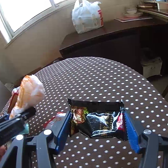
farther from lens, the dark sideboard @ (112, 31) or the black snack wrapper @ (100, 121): dark sideboard
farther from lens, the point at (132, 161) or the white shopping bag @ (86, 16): white shopping bag @ (86, 16)
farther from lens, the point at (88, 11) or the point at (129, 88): point at (88, 11)
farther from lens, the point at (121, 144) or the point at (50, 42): point at (50, 42)
